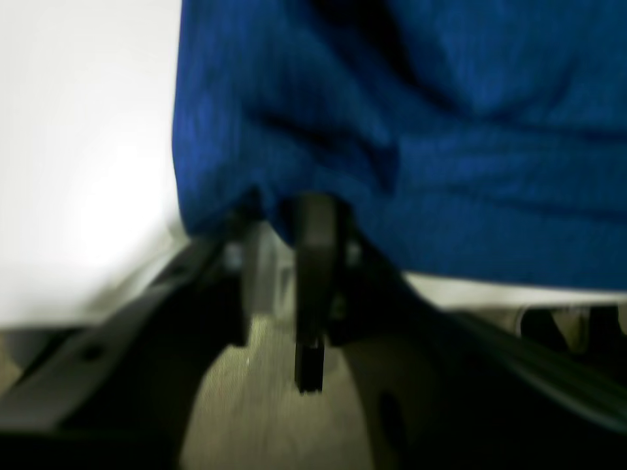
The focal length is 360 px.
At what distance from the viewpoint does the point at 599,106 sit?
0.487ft

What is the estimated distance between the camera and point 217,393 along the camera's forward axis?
86.6 cm

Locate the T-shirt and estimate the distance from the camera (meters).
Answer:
(454, 130), 0.129 meters

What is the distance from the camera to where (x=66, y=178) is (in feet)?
0.351

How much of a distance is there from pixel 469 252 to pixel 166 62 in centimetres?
12.7

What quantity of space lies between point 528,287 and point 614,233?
4.5 centimetres

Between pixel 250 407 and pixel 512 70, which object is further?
pixel 250 407

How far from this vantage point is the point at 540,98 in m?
0.136

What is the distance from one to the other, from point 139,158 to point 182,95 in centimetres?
2.4

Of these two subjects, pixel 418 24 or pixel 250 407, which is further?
pixel 250 407

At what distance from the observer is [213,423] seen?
0.881 m

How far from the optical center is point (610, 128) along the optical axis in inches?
5.95

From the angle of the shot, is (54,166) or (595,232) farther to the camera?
(595,232)

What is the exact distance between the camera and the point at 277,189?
116 millimetres

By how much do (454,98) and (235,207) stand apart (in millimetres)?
84

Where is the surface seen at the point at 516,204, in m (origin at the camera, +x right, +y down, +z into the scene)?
(0.081, -0.012, 0.148)

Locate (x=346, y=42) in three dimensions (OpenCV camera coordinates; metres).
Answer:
(0.010, -0.062, 0.115)

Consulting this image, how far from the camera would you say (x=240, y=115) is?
0.363 ft
